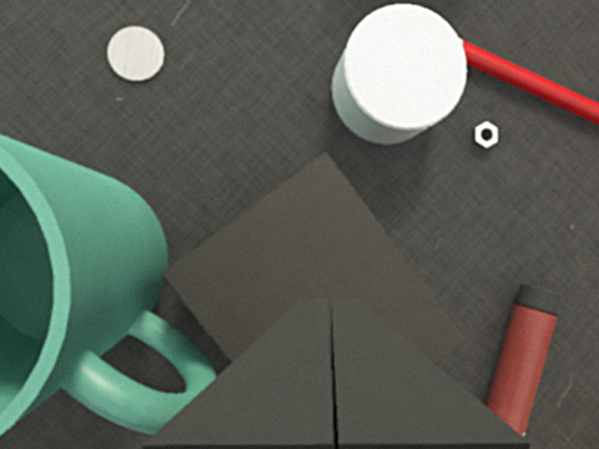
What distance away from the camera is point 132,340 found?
0.214 m

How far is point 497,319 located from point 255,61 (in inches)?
6.18

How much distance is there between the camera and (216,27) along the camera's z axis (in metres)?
0.219

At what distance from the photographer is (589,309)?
0.762ft

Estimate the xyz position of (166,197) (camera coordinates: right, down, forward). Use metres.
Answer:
(-0.056, -0.011, 0.216)

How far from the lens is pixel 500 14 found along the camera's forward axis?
231 millimetres

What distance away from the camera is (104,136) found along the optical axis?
0.704 feet

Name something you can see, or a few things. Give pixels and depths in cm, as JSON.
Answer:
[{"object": "marker", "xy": [524, 355], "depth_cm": 21.1}, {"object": "coin", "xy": [136, 53], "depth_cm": 21.4}, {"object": "cylinder", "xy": [398, 74], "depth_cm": 19.2}, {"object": "nut", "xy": [488, 130], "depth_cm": 22.7}, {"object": "pen", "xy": [552, 92], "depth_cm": 22.4}]

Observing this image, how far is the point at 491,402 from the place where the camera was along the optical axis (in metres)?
0.216

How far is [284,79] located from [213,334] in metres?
0.117

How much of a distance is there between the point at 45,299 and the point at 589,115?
24.6cm

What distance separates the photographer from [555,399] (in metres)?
0.230

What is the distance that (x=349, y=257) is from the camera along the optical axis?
163mm

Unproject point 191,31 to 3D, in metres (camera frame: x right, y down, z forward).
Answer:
(-0.045, -0.081, 0.219)

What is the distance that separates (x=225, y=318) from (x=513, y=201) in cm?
14.5
